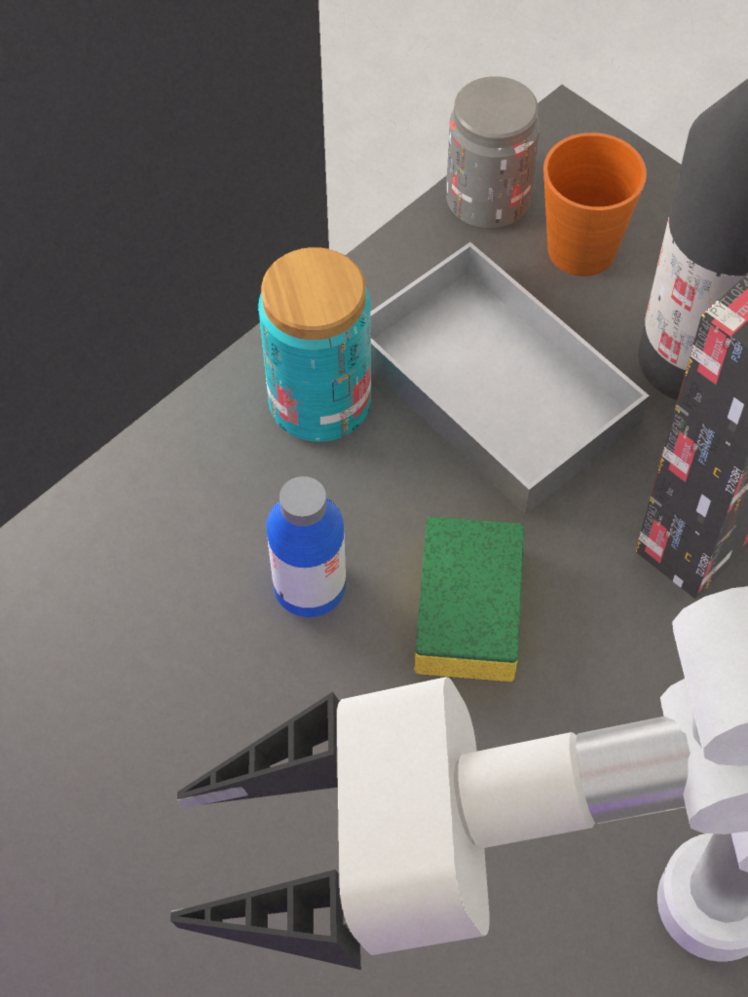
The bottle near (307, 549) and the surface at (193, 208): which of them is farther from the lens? The surface at (193, 208) is further.
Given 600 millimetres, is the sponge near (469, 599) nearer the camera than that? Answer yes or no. No.
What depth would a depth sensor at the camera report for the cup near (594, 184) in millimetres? Estimated at 1277 millimetres.
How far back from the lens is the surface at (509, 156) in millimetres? I'd estimate 1236 millimetres.
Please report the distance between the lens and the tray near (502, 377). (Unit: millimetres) It's roughly 1234 millimetres from the lens.
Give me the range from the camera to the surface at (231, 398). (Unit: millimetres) Estimated at 1228 millimetres.
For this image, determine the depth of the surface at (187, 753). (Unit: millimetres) Roughly 1082 millimetres.
